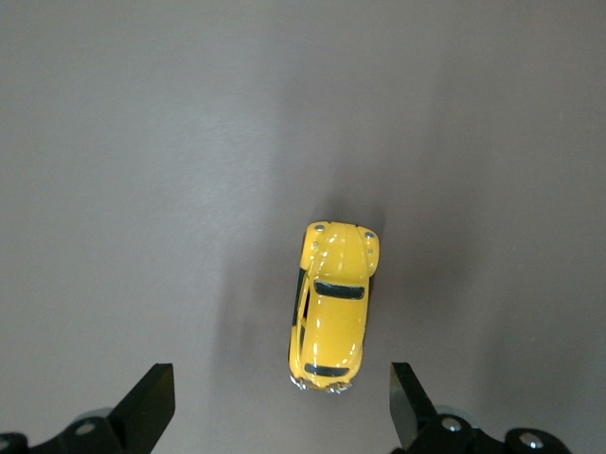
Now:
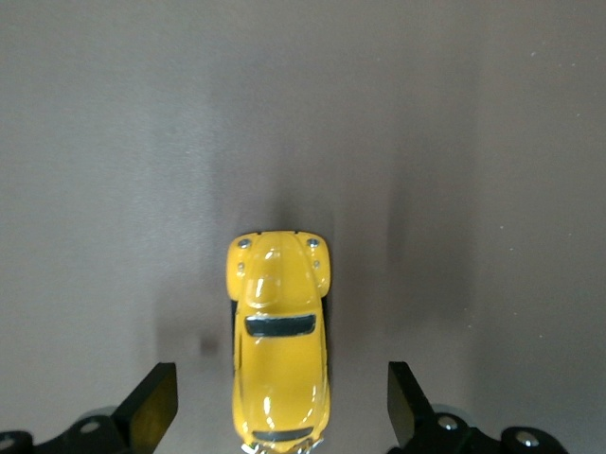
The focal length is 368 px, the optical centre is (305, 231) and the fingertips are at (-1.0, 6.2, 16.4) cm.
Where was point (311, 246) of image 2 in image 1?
[367, 237]
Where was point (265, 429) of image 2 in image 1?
[313, 364]
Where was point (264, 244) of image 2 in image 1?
[334, 231]
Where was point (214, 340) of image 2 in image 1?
[281, 296]
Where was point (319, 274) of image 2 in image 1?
[370, 259]
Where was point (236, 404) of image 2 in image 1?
[294, 344]
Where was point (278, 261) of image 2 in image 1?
[343, 245]
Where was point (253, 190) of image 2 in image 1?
[320, 184]
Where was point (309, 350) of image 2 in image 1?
[357, 311]
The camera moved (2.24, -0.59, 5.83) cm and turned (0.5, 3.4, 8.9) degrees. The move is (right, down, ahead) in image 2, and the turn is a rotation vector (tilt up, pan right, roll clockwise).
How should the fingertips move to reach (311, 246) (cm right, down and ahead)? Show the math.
In image 1: (367, 237)
Lens distortion: small
Without the rotation = (367, 237) rotated by (-0.5, -3.4, -8.9) degrees = (345, 232)
Parallax in x = 345 - 311 = 34 px
Pixels from centre = 345 - 305 = 40 px
Depth = (focal length * move right - pixels from centre * move ahead) / parallax = (368 * 2.24 - 40 * 5.83) / 34 = (824.32 - 233.2) / 34 = 591.12 / 34 = 17.4 cm
Right of the camera = (x - centre x) * depth / focal length = (311 - 305) * 17.4 / 368 = 0.3 cm
Down from the camera = (y - centre y) * depth / focal length = (246 - 231) * 17.4 / 368 = 0.7 cm
From the fingertips = (right, down, depth) - fingertips = (0.3, 0.7, 17.4) - (-1.0, 6.2, 16.4) = (1.3, -5.5, 1.0) cm
Between the fingers? no
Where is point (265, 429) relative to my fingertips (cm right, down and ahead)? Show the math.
In image 1: (313, 364)
Lens distortion: small
Without the rotation = (313, 364) rotated by (-0.5, -3.4, -8.9) degrees = (312, 366)
Parallax in y = 366 - 429 = -63 px
Pixels from centre = 366 - 231 = 135 px
Depth = (focal length * move down - pixels from centre * move ahead) / parallax = (368 * (-0.59) - 135 * 5.83) / (-63) = (-217.12 - 787.05) / (-63) = -1004.17 / (-63) = 15.9 cm
Right of the camera ≈ -1.8 cm
Down from the camera ≈ 8.7 cm
From the fingertips = (right, down, depth) - fingertips = (-1.8, 8.7, 15.9) - (-1.0, 6.2, 16.4) = (-0.8, 2.5, -0.5) cm
Between the fingers? no
